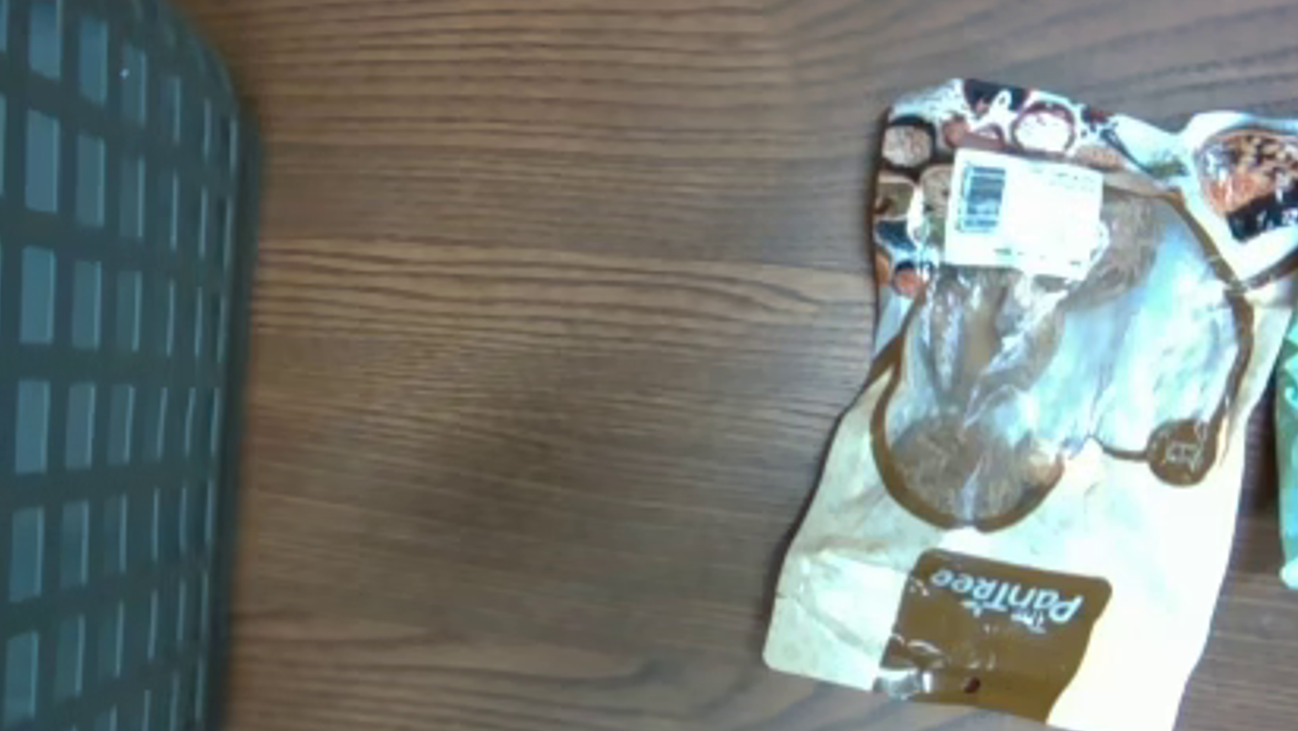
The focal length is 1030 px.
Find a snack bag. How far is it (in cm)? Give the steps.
Position in the image: (1006, 562)
Edge pixels: (986, 707), (1123, 118)
Size in pixels = sqrt((1123 - 986)**2 + (707 - 118)**2) = 605 px
True size ~ 22.0 cm
Depth = focal length * true size / size in pixels = 1030 * 22.0 / 605 = 37.5 cm
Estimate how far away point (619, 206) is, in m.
0.416
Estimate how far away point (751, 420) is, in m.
0.411
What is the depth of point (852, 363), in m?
0.402
